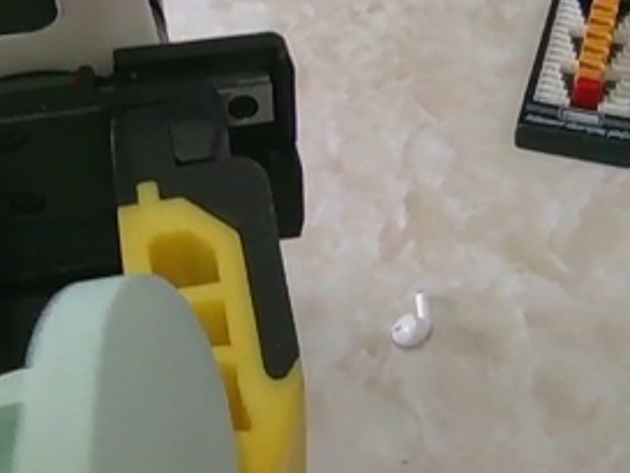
- Report the depth value at the spot at (x=42, y=273).
(a) 647 mm
(b) 185 mm
(c) 346 mm
(d) 1210 mm
- (b)
- How far from the camera would you say the spot at (x=169, y=118) is?
(a) 160 mm
(b) 338 mm
- (a)
- Find the depth of the spot at (x=305, y=114).
(a) 550 mm
(b) 823 mm
(c) 367 mm
(d) 1232 mm
- (a)
- What is the direct line distance between the spot at (x=123, y=393) and the spot at (x=42, y=273)?
(a) 91 mm
(b) 29 mm
(c) 62 mm
(d) 42 mm
- (a)
- What depth does the camera see the spot at (x=123, y=393) at?
(a) 101 mm
(b) 57 mm
- (a)
- What's the depth of the spot at (x=24, y=296) in this frame?
(a) 187 mm
(b) 306 mm
(c) 500 mm
- (a)
